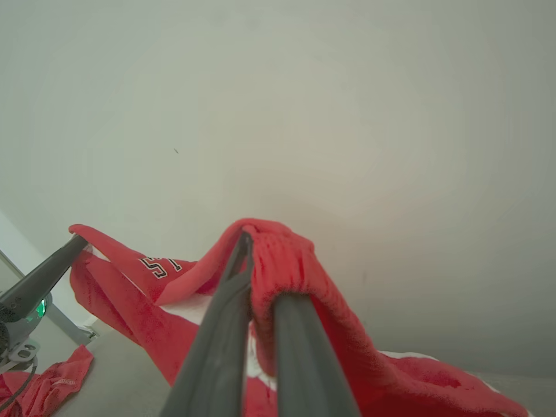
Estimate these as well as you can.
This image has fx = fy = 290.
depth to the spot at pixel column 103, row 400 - 15.8 in
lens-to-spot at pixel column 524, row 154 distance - 8.8 in
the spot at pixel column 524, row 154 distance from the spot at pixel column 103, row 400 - 23.5 in
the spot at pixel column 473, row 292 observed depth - 11.2 in
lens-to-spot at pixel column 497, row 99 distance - 8.8 in
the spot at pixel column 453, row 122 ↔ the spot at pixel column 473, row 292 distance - 6.8 in
